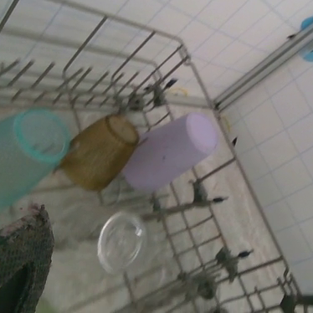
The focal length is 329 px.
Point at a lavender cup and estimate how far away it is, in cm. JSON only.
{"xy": [169, 150], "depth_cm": 43.0}
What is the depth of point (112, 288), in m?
0.41
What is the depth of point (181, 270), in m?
0.49
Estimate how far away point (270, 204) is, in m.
0.82
